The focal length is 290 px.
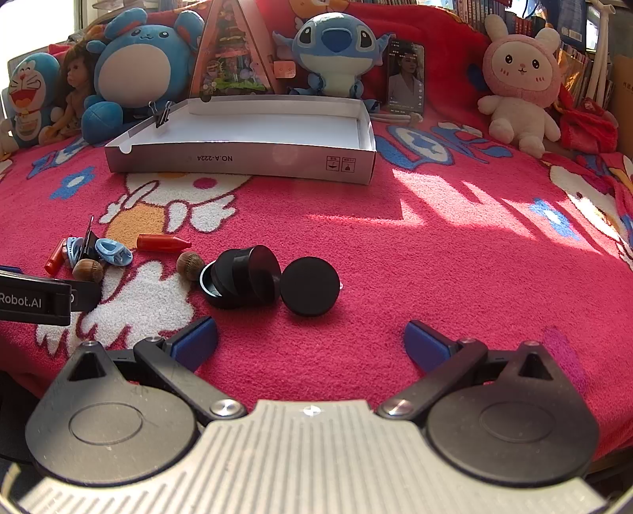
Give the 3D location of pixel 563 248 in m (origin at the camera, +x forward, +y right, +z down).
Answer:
(0.214, 0.247, -0.004)

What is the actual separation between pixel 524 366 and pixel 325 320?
10.6cm

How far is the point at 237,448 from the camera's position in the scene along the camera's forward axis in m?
0.044

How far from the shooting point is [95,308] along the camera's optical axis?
0.147 meters

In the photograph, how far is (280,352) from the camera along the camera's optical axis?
0.141 meters

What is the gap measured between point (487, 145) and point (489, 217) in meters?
0.242

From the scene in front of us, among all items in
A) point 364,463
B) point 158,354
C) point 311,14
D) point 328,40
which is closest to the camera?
point 364,463

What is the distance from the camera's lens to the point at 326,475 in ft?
0.127

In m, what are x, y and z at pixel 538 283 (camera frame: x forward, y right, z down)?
(0.178, 0.173, 0.024)

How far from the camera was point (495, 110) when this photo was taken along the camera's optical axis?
1.435ft

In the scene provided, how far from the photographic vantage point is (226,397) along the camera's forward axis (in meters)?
0.061

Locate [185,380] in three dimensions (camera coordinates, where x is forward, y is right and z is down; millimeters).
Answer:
(66, -33, 33)

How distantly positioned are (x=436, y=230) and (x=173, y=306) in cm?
19.8

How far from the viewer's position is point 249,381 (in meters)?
0.129

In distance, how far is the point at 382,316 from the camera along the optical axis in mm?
161

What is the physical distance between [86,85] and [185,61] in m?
0.237

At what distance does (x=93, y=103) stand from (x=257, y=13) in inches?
13.87

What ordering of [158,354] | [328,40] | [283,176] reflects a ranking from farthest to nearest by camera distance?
1. [328,40]
2. [283,176]
3. [158,354]

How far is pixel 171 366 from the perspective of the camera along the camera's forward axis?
0.072 meters

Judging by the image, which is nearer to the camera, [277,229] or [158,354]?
[158,354]

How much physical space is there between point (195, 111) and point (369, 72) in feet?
1.074

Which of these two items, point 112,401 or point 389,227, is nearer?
point 112,401

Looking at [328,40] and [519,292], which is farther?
[328,40]
